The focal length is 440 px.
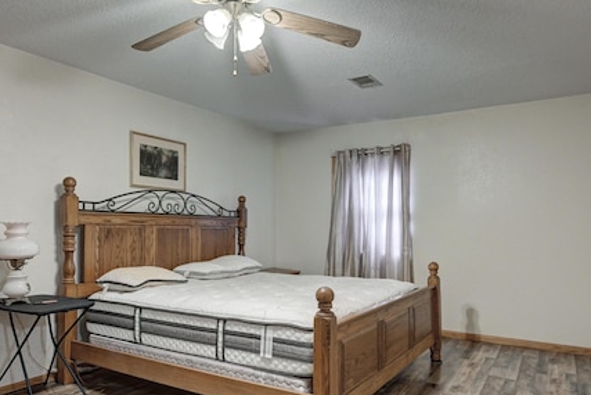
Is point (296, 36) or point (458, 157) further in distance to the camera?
point (458, 157)

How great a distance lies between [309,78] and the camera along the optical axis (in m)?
3.84

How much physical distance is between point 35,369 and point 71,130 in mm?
1892

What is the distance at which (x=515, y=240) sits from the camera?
4409mm

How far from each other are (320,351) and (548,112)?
3.58 metres

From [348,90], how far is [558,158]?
217 cm

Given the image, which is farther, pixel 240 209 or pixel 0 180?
pixel 240 209

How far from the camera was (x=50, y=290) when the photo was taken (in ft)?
11.3

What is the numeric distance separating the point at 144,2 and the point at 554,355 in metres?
4.44

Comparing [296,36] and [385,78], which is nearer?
[296,36]

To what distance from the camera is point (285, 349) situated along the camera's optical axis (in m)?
2.34

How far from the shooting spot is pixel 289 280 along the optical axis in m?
4.02

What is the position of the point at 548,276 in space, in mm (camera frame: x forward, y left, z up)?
(4216, -2513, -787)

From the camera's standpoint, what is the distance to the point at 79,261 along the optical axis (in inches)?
143

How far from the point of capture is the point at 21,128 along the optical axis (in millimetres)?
3339

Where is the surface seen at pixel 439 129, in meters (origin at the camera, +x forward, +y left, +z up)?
(4.89, -1.61, 0.74)

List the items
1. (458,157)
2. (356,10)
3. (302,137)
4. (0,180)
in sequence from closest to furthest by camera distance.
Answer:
(356,10), (0,180), (458,157), (302,137)

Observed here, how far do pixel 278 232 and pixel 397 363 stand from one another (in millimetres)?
3211

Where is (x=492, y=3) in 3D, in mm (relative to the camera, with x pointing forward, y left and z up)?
(2555, -1126, 1099)

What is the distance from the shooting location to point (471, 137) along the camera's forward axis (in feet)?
15.5

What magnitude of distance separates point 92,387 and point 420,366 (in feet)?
8.84

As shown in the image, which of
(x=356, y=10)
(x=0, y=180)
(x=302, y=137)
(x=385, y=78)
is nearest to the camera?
(x=356, y=10)

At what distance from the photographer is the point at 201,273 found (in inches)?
160
